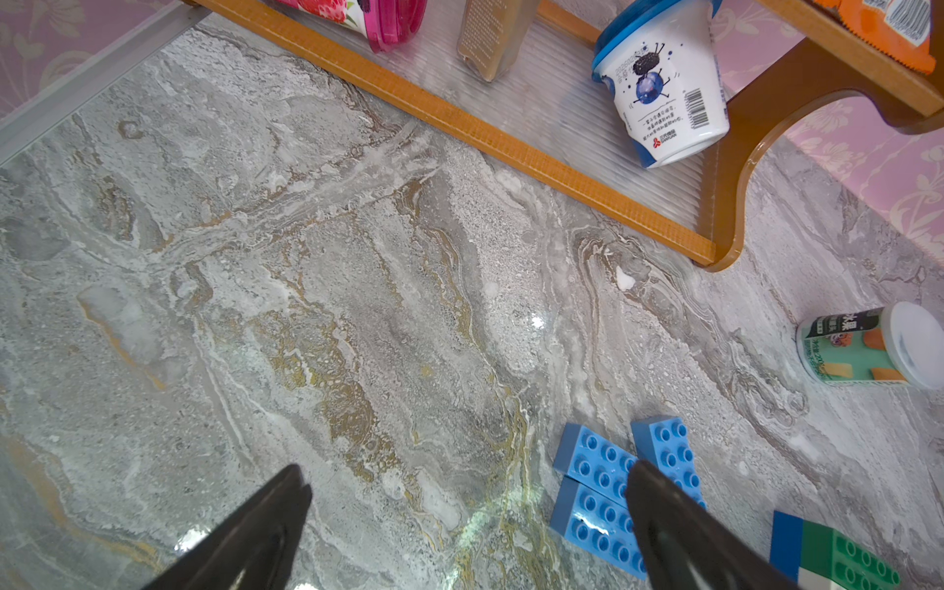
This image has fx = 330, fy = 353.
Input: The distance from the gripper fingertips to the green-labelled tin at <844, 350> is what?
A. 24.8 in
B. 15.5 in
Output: B
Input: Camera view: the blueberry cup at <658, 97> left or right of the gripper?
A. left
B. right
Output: B
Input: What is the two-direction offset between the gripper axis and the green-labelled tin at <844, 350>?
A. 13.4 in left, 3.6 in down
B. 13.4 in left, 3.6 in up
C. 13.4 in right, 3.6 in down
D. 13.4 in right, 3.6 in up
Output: C
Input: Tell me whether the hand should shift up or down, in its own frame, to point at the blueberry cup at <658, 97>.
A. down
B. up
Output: B
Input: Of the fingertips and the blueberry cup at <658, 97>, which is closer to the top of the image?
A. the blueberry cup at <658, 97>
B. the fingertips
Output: A
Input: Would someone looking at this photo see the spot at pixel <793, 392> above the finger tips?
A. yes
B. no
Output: A
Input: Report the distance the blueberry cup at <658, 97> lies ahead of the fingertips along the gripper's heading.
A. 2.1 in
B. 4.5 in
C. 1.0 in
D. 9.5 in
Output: D
